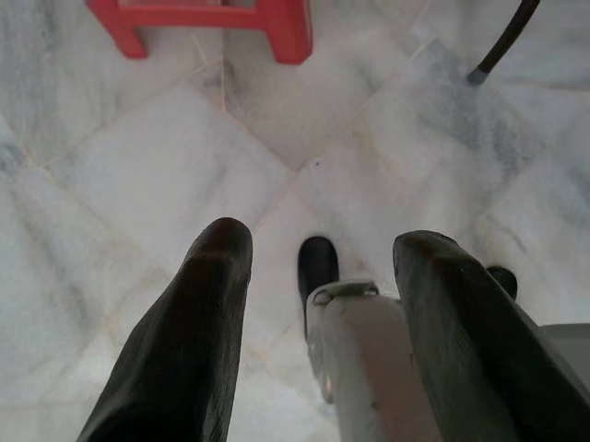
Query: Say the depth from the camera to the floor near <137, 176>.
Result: 650 mm
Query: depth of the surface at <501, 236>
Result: 635 mm
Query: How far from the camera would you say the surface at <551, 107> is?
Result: 628 mm
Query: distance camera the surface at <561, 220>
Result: 631 mm
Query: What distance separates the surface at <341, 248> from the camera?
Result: 641 mm
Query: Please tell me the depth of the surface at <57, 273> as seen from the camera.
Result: 662 mm
